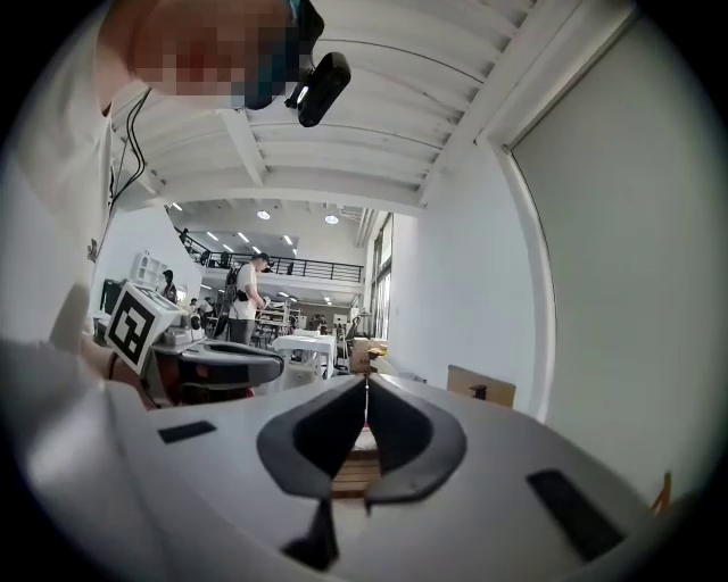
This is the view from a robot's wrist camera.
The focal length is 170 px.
Let me check the distance from the spot at pixel column 361, row 367 to the spot at pixel column 233, row 168. Use centimeters. Tell me briefly.
Answer:
Around 382 cm, point to point.
please estimate depth for the spot at pixel column 329, row 182
Use centimeters. Tell me briefly.
Answer:
About 183 cm from the camera.
Find the distance between the spot at pixel column 317, row 193 and the camera. Use centimeters. Tell me briefly.
Answer:
Looks like 183 cm.
which one closer to camera, the spot at pixel column 233, row 168 or the spot at pixel column 478, row 237? Tell me briefly.
Answer:
The closer one is the spot at pixel column 478, row 237.
Does the spot at pixel column 361, row 367 appear closer to the camera than the spot at pixel column 499, row 292 in this picture? Write 1 for yes and 0 for no.
Answer:
0
Tell me how far into the scene the spot at pixel column 458, row 371 sits, measured from the camera. Use centimeters. Tell me briefly.
Answer:
Its depth is about 110 cm.
